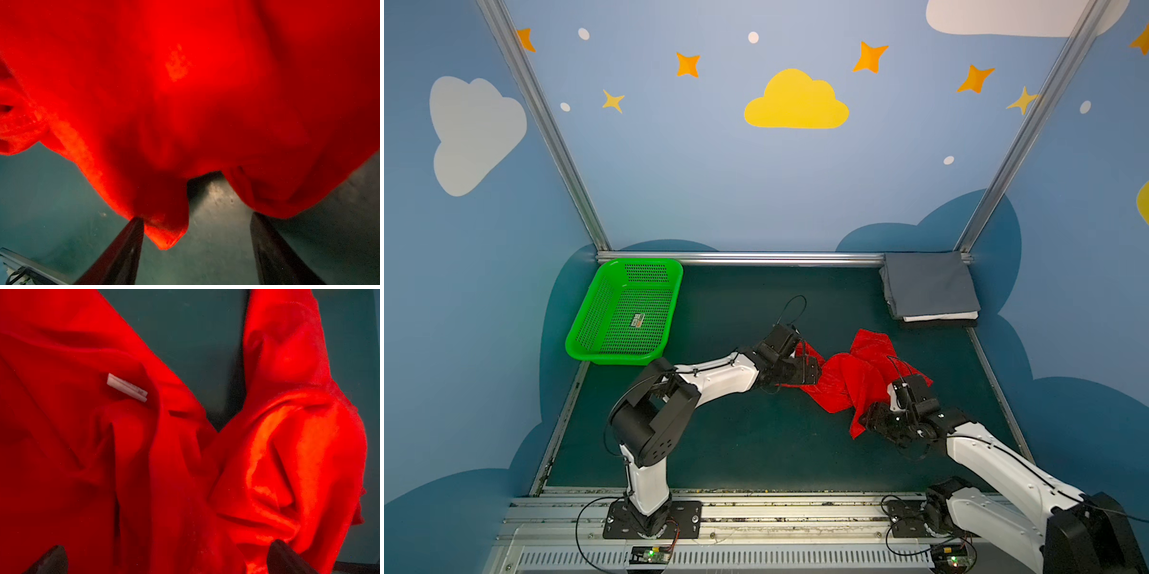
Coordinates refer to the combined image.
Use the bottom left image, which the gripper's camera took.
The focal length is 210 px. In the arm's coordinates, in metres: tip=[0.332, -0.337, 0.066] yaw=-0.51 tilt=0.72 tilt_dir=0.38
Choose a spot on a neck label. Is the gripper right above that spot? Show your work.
Neck label: at (127, 387)
Spot straight below the gripper: (127, 509)
Error right in the picture ≈ -0.003 m
Error up in the picture ≈ 0.074 m
Picture right, in the arm's axes = (cos(yaw), sin(yaw)) = (cos(-0.51), sin(-0.51)) = (0.873, -0.488)
Picture up, in the arm's axes = (-sin(yaw), cos(yaw)) = (0.488, 0.873)
Move = error right · picture right + error up · picture up = -0.003 · (0.873, -0.488) + 0.074 · (0.488, 0.873) = (0.033, 0.066) m
Goal = tip + move = (0.332, -0.337) + (0.033, 0.066) = (0.365, -0.271) m
Length of the move = √(0.033² + 0.066²) = 0.074 m
Lined up (within 0.02 m)? 0.074 ≥ 0.02, so no
